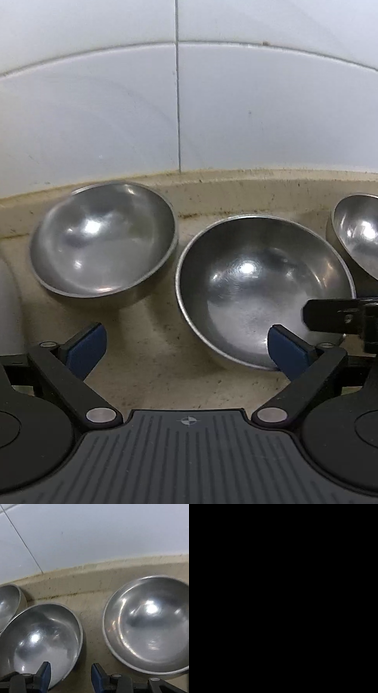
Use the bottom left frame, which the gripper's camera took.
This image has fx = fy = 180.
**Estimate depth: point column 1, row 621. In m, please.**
0.272 metres

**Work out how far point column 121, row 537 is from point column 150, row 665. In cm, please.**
16.4 centimetres

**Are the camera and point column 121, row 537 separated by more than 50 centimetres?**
no

